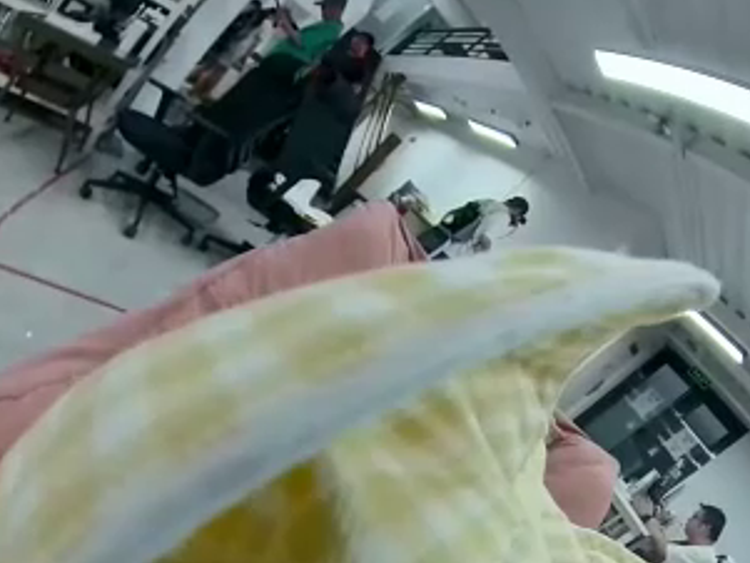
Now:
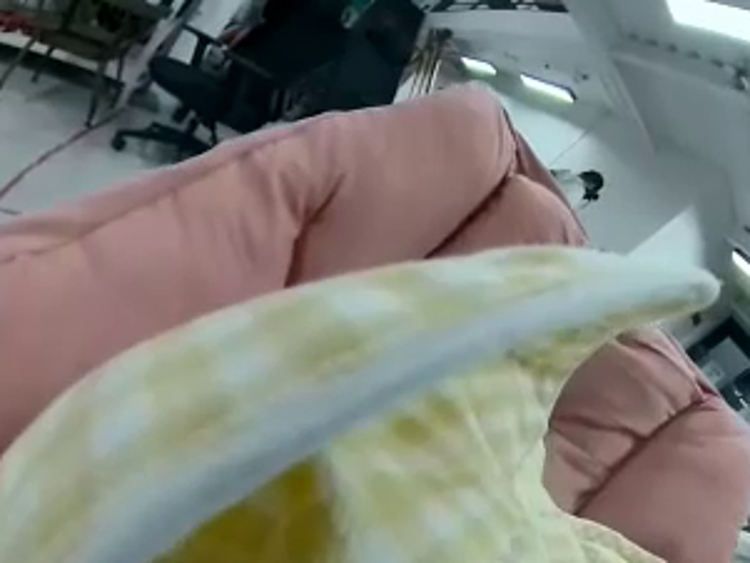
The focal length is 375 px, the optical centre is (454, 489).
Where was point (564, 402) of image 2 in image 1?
hidden
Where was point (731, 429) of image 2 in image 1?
[588, 460]
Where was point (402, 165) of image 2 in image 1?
[316, 283]
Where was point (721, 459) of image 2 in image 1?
[574, 481]
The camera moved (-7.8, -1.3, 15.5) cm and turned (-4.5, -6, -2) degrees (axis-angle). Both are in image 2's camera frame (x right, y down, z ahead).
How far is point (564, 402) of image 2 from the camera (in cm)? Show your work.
Match in image 1: hidden, so can't triangulate
Estimated depth ~ 42.7 cm
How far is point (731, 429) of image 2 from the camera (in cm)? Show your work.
Match in image 1: (588, 460)
Lens distortion: too large to triangulate
Estimated depth ~ 43.7 cm
